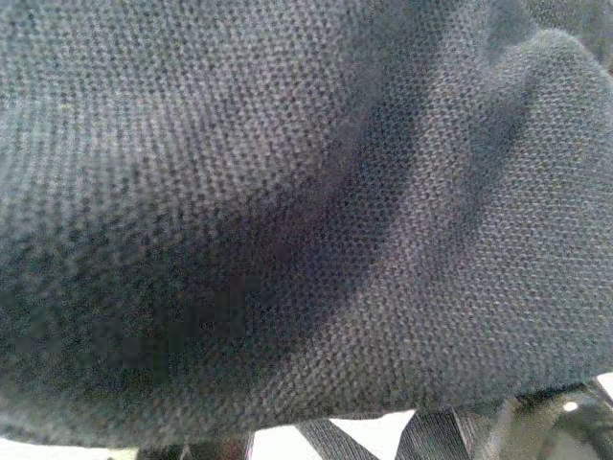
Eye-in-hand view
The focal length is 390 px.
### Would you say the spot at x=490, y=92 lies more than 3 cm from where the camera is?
yes

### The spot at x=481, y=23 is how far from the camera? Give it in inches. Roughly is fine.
3 in

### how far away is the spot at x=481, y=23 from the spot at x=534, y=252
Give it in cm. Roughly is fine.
4 cm

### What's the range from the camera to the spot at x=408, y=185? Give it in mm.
62 mm

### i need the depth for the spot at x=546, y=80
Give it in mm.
68 mm

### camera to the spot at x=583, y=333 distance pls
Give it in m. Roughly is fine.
0.06 m

